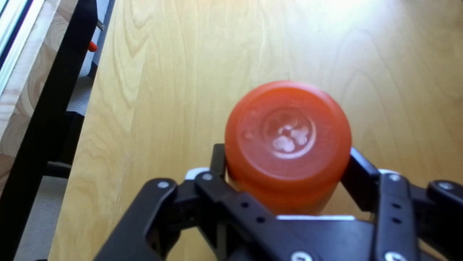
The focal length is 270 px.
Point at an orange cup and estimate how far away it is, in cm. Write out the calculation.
Position in the image: (288, 139)
Opposite edges: (229, 116), (342, 175)
Size in pixels = sqrt((342 - 229)**2 + (175 - 116)**2) = 127 px
True size ~ 6.4 cm
Distance = focal length * true size / size in pixels = 270 * 6.4 / 127 = 13.6 cm
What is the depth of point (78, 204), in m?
0.27
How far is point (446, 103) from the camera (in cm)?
22.0
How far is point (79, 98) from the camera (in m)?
1.32
